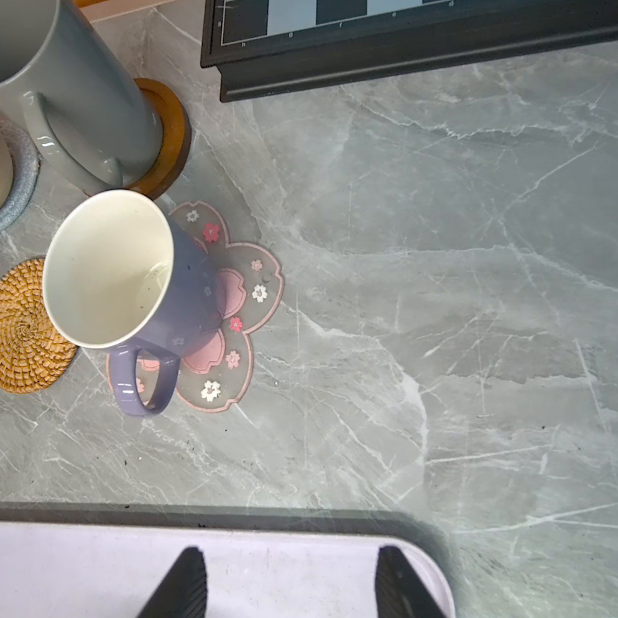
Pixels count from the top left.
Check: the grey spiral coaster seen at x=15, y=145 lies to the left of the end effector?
yes
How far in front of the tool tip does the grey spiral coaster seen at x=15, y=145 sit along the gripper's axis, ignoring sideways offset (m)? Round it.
About 0.36 m, forward only.
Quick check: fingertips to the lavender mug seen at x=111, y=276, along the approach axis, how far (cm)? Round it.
21 cm.
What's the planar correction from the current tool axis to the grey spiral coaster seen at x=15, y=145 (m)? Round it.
Move 0.26 m to the left and 0.06 m up.
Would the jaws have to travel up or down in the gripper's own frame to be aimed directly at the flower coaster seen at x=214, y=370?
To aim directly at the flower coaster seen at x=214, y=370, the end effector must shift, in its own frame, down.
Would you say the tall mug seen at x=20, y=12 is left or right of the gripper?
Left, judging by the image.
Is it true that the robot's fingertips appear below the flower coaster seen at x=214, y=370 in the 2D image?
Yes.
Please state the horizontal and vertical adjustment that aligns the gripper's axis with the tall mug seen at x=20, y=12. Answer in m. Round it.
The alignment correction needed for the tall mug seen at x=20, y=12 in gripper coordinates is 0.17 m to the left and 0.14 m up.
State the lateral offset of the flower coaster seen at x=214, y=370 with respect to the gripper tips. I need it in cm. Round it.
From here, 6 cm to the left.
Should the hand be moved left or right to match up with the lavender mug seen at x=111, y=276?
I'd say left.
